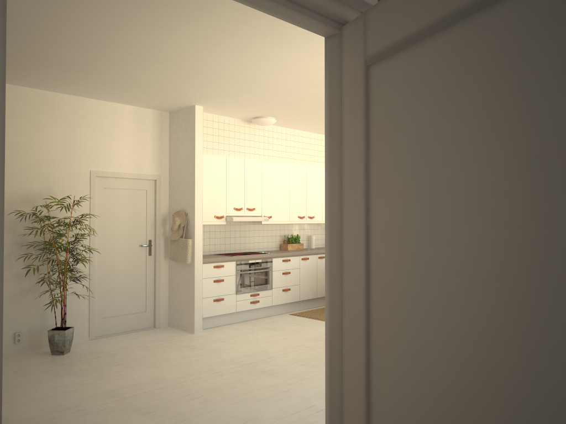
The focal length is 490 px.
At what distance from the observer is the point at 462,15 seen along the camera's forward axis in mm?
906

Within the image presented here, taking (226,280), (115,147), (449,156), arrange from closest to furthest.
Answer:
(449,156)
(115,147)
(226,280)

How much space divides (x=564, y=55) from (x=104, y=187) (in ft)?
19.4

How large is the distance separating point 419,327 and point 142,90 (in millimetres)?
5114

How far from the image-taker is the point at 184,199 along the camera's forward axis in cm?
637

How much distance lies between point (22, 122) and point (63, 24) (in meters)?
2.15

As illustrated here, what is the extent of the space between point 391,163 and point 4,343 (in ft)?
17.8

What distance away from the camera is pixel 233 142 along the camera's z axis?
7.03 meters

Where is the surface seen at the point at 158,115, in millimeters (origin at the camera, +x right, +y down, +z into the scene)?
(-1658, -1248, 6550)

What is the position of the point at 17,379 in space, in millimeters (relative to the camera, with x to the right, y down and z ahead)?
(-2402, 1548, 4441)

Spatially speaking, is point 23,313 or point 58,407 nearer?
point 58,407

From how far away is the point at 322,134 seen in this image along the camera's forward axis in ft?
27.7

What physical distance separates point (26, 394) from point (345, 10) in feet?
13.5

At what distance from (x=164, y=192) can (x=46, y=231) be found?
159 cm

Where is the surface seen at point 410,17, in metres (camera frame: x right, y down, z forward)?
(0.27, -0.41, 1.04)

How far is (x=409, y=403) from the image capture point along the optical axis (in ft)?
3.44

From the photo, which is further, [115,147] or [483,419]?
[115,147]

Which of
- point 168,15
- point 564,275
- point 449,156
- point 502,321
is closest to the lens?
point 564,275

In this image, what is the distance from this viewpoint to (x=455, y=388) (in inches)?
36.5

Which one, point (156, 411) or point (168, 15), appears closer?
point (168, 15)

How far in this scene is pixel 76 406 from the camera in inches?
150

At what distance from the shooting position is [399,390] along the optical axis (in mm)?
1082

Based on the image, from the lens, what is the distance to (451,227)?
36.9 inches
